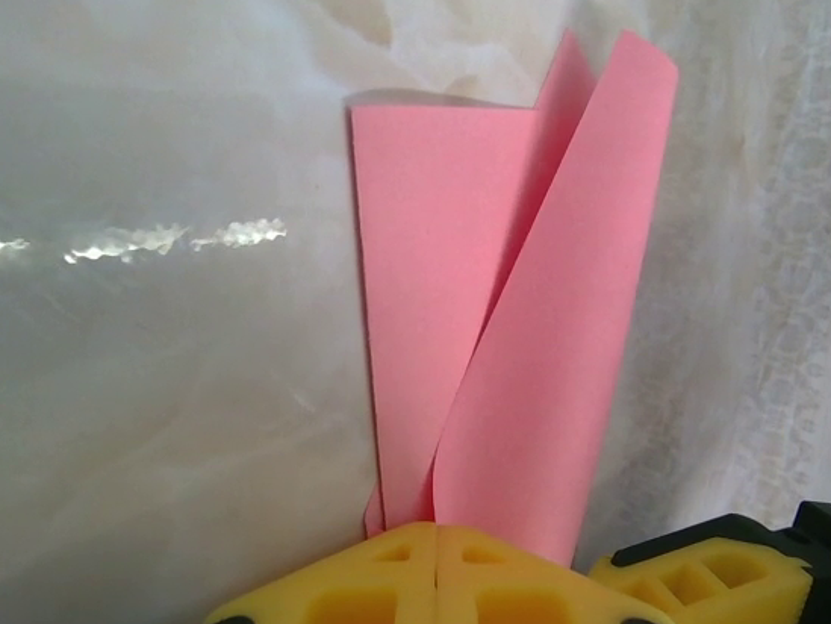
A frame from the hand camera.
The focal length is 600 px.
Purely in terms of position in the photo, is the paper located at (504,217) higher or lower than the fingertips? higher
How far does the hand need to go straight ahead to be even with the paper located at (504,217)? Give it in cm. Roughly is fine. 3 centimetres
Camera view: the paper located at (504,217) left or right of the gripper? right
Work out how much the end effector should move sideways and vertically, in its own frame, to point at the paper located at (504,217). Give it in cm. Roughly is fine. right 1 centimetre, then up 5 centimetres
